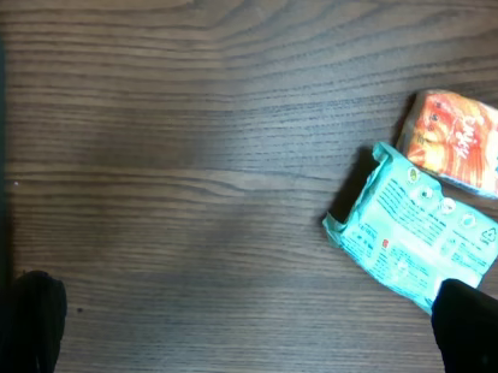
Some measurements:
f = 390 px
**Is the orange packet leftwards compared to the claw? Format: JSON**
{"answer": false}

**Tell me the along-axis distance from the gripper's tips to the orange packet. I need it in cm. Round it. Format: JSON**
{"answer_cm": 16}

